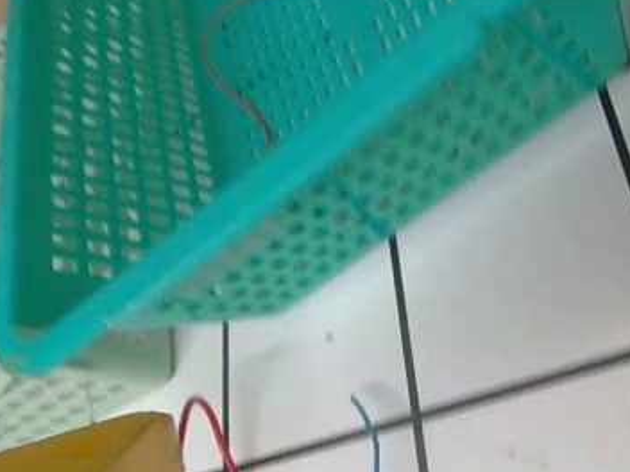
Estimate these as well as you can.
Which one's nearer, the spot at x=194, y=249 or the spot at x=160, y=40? spot at x=194, y=249
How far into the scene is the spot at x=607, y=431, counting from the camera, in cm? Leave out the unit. 21.1
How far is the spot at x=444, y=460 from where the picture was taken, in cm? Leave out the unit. 24.6
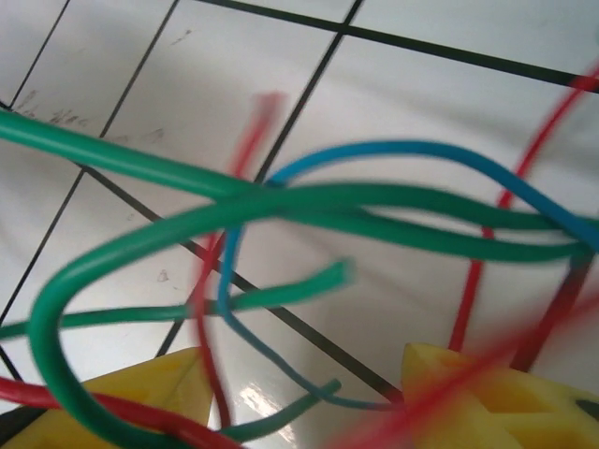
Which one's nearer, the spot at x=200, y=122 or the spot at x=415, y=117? spot at x=415, y=117
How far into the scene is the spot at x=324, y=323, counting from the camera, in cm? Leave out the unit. 11.6
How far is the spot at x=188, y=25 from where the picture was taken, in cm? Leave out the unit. 17.6
